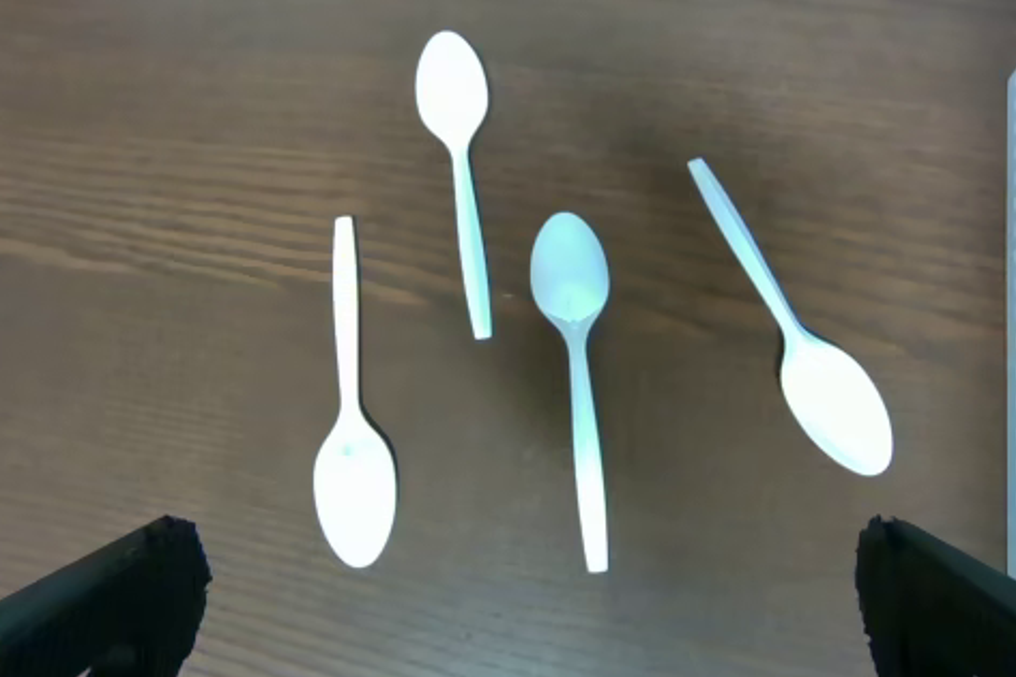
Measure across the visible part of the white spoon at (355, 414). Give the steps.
Actual span ≈ 15.5 cm
Edges: (355, 243), (355, 566)
Apparent span = 566 - 243 = 323 px
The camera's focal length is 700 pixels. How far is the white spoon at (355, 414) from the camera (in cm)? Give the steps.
Distance from the camera = focal length · actual span / apparent span = 700 · 15.5 / 323 = 33.6 cm
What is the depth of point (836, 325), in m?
0.319
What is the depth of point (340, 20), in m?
0.405
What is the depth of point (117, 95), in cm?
40.4
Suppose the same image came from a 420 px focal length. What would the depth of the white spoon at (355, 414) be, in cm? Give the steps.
Distance from the camera = focal length · actual span / apparent span = 420 · 15.5 / 323 = 20.2 cm
